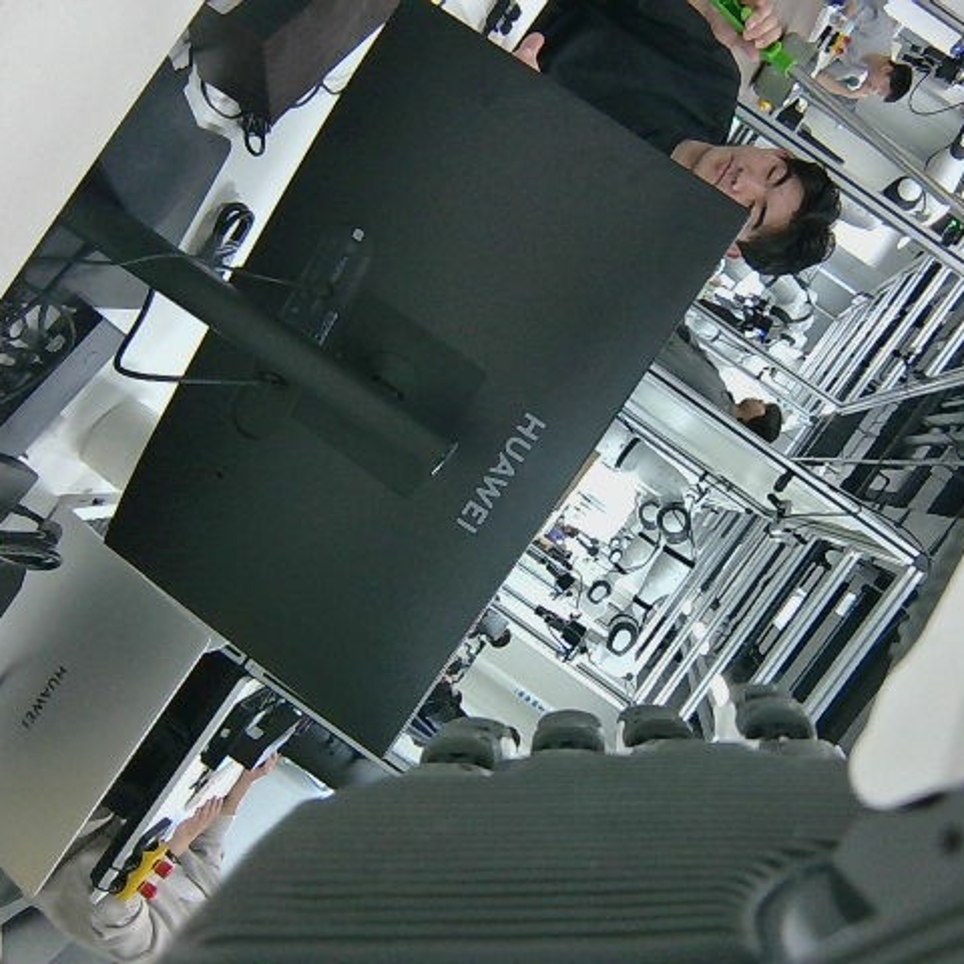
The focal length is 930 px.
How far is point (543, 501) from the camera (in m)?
0.72
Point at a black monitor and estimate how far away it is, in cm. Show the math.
Location: (509, 252)
Edges: (227, 637), (579, 102)
Size in the image = √((579 − 227)² + (637 − 102)²) = 640 px
Real size ≈ 52.3 cm
Distance = focal length × real size / size in the image = 930 × 52.3 / 640 = 76.0 cm
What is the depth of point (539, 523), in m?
0.73
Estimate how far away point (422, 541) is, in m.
0.74
